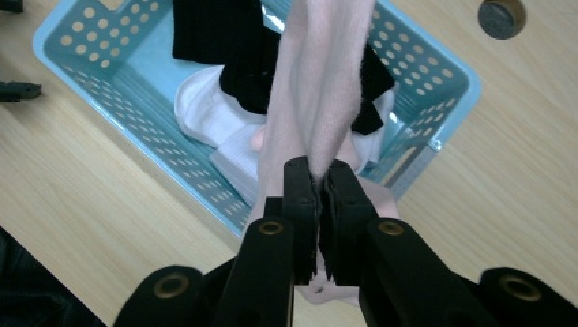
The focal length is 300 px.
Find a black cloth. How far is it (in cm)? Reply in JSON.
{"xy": [38, 304], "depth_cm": 34.6}
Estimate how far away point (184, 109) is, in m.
0.294
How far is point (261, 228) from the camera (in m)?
0.072
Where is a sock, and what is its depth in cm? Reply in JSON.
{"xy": [209, 113], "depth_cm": 29.7}
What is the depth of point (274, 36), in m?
0.285
